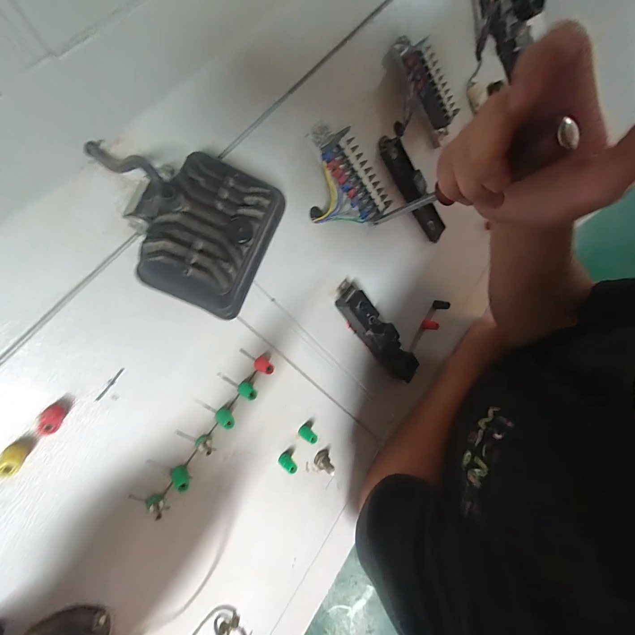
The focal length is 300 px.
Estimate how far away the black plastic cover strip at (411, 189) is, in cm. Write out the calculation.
Edges: (384, 135), (439, 238)
Real size: about 14.3 cm
Apparent size = sqrt((439 - 384)^2 + (238 - 135)^2) = 117 px
Depth = focal length * real size / apparent size = 300 * 14.3 / 117 = 36.7 cm
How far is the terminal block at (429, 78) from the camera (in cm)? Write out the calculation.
Edges: (403, 36), (449, 126)
Real size: about 11.6 cm
Apparent size = sqrt((449 - 403)^2 + (126 - 36)^2) = 101 px
Depth = focal length * real size / apparent size = 300 * 11.6 / 101 = 34.5 cm
